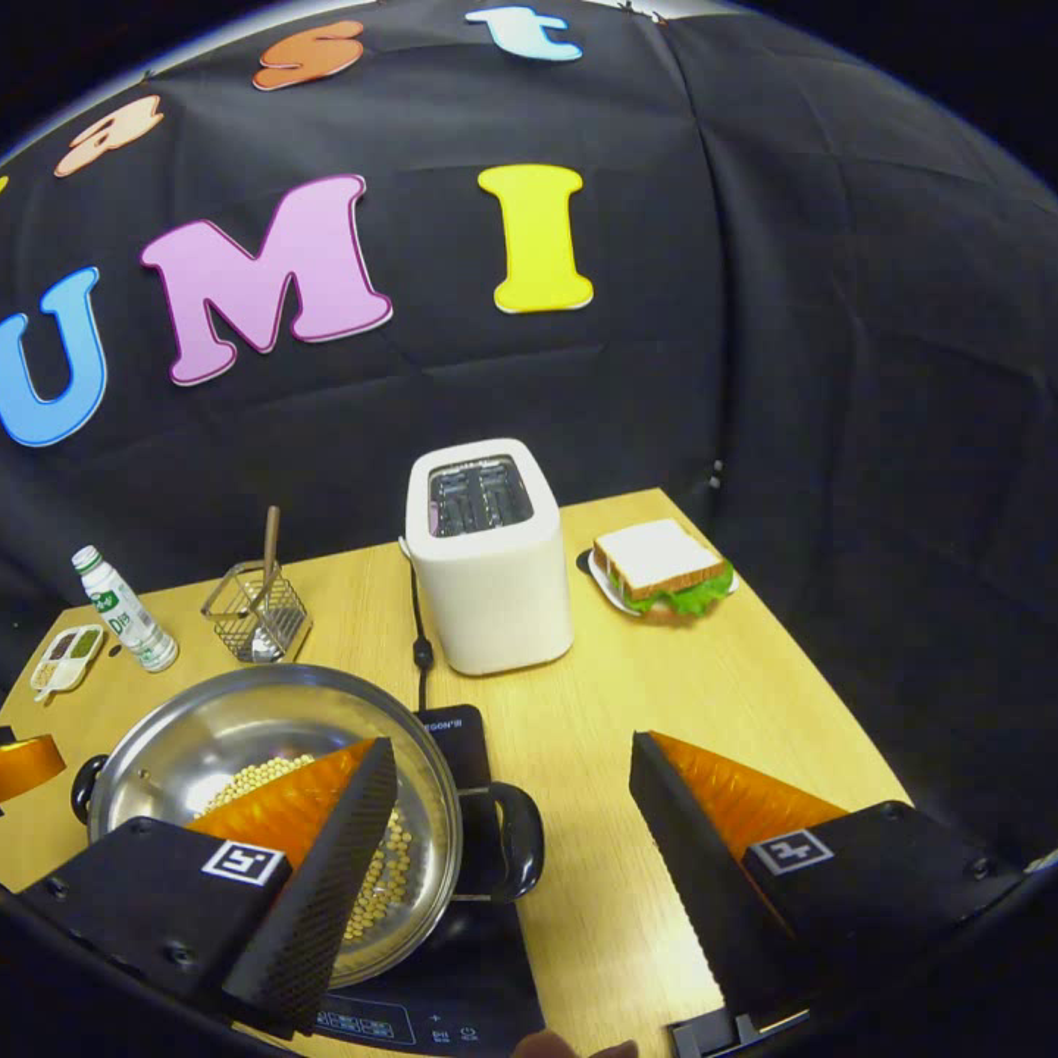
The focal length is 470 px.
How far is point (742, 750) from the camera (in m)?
0.305
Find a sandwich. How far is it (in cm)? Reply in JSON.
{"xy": [657, 563], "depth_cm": 46.3}
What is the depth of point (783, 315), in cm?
65.1
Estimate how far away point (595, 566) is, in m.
0.536
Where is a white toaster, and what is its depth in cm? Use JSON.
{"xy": [481, 541], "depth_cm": 35.3}
